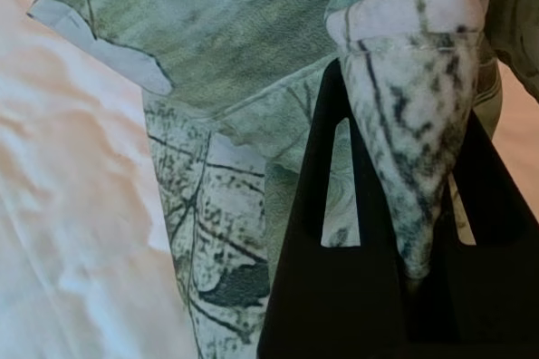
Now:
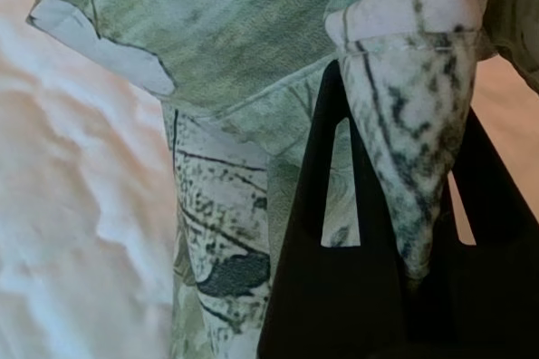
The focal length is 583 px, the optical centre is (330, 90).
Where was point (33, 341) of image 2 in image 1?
[88, 337]
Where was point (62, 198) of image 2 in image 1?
[119, 210]
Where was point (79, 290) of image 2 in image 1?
[131, 294]
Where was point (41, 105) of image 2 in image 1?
[102, 125]
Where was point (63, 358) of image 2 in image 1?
[115, 355]
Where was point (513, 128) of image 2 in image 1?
[528, 166]
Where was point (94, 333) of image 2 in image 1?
[143, 333]
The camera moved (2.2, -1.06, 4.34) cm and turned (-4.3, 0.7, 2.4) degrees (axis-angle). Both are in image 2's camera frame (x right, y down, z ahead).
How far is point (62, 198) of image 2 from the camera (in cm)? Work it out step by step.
In image 1: (119, 210)
Lens distortion: small
Corrected for the turn = (119, 210) rotated by (4.3, -0.7, -2.4) degrees = (118, 174)
Shift in x = 118 − 62 = 56 px
Pixels from centre = 118 − 330 = -212 px
Depth = (focal length × move right − pixels from centre × move ahead) ÷ shift = (583 × 2.2 − (-212) × 4.34) ÷ 56 = (1282.6 − (-920.08)) ÷ 56 = 2202.68 ÷ 56 = 39.3 cm
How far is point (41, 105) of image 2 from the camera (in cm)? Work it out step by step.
In image 1: (102, 125)
Lens distortion: small
Corrected for the turn = (102, 125) rotated by (4.3, -0.7, -2.4) degrees = (95, 91)
Shift in x = 95 − 41 = 54 px
Pixels from centre = 95 − 330 = -235 px
Depth = (focal length × move right − pixels from centre × move ahead) ÷ shift = (583 × 2.2 − (-235) × 4.34) ÷ 54 = (1282.6 − (-1019.9)) ÷ 54 = 2302.5 ÷ 54 = 42.6 cm
